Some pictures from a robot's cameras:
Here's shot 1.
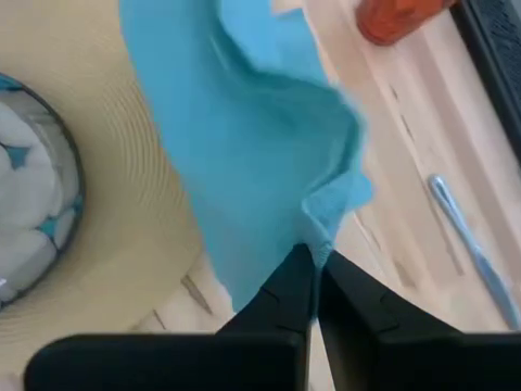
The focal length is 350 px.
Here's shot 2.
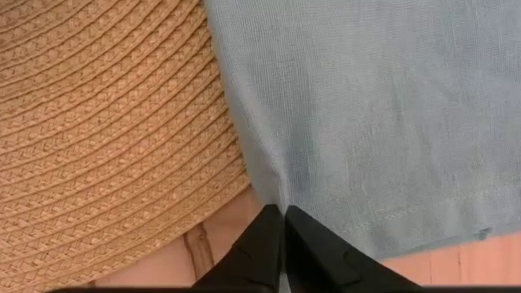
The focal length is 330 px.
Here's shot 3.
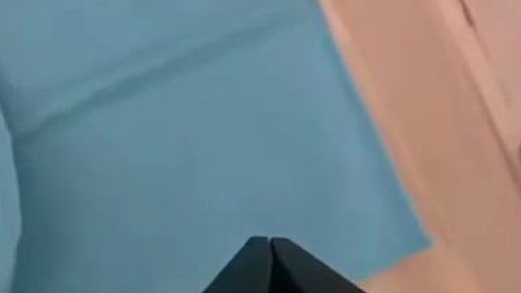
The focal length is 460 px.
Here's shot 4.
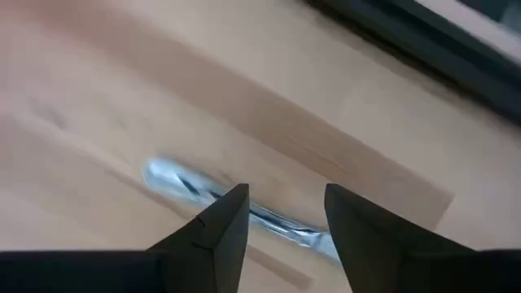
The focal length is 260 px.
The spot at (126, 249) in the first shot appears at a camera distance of 0.334 m.
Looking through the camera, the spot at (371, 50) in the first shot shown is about 0.406 m away.
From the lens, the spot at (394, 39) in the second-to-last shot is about 0.205 m away.
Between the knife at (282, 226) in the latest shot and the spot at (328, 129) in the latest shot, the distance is 0.064 m.
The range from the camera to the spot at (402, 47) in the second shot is 0.128 m.
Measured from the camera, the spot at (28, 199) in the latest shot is 0.158 m away.
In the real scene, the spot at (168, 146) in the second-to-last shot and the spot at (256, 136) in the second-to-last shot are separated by 0.036 m, point to point.
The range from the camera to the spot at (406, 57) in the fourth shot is 0.150 m.
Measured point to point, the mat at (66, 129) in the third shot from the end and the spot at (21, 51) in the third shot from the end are 0.029 m apart.
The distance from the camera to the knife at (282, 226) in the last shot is 0.158 m.
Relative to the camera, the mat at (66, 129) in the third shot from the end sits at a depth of 0.108 m.
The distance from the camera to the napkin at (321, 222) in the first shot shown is 0.104 m.
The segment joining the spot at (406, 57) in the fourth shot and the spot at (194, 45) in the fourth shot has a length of 0.122 m.
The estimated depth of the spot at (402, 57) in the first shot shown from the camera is 0.413 m.
